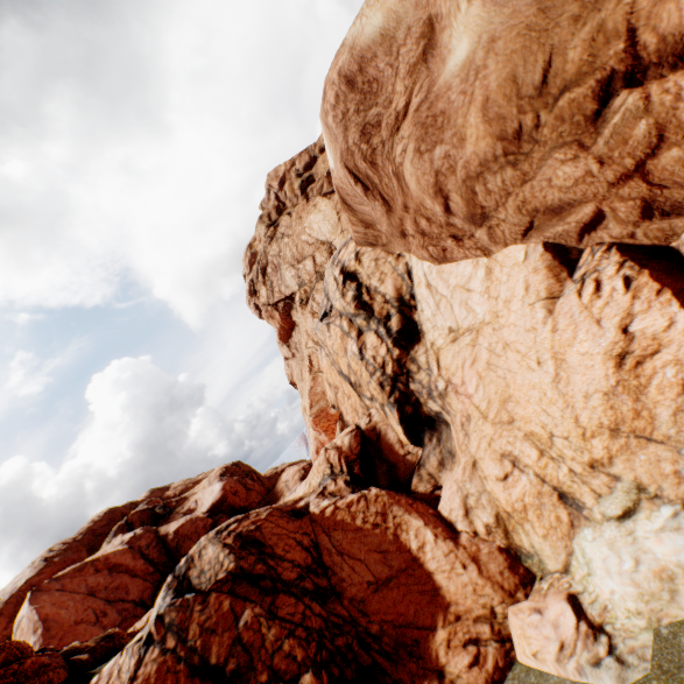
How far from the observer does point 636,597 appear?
18.7ft

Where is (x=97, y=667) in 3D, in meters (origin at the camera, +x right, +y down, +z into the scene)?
(-7.12, 9.44, 10.77)

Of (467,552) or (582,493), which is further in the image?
(467,552)

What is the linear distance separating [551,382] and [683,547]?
3117mm

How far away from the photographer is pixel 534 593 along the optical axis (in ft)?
24.0

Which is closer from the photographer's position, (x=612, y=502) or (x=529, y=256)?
(x=612, y=502)

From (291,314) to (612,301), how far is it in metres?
29.6

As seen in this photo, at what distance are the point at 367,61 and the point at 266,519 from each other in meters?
13.5

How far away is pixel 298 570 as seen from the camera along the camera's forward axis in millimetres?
9357

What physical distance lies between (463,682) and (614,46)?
10.9m

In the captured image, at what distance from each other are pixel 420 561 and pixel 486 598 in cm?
171

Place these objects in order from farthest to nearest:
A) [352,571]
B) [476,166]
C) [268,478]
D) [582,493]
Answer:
[268,478]
[352,571]
[476,166]
[582,493]

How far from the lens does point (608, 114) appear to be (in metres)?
6.35

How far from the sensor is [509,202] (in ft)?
28.0

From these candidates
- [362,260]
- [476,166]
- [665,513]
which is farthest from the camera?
[362,260]

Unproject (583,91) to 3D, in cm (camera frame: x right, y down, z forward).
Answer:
(412, -429, 643)

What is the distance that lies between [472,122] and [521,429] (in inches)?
273

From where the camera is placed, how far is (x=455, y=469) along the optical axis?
11033mm

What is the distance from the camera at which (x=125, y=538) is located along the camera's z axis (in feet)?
146

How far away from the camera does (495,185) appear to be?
339 inches

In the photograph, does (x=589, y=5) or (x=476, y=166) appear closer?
(x=589, y=5)

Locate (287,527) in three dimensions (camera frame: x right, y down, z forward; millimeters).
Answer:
(-1587, 5341, 10781)

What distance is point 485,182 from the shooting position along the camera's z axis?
8743mm
